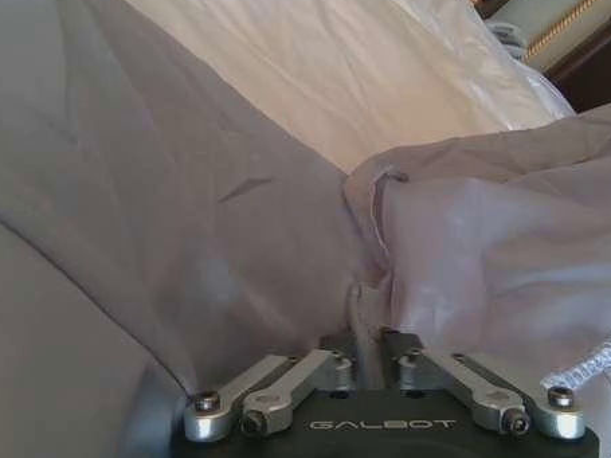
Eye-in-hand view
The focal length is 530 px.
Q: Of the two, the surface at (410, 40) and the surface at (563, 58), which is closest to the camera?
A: surface at (410, 40)
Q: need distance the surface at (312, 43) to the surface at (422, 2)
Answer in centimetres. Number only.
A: 100.1
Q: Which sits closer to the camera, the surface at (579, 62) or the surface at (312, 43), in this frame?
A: surface at (312, 43)
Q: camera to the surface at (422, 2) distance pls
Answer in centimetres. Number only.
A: 133.9
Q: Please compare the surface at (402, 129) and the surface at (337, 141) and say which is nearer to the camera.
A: surface at (337, 141)
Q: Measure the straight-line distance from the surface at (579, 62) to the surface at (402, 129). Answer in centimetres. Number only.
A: 199.0
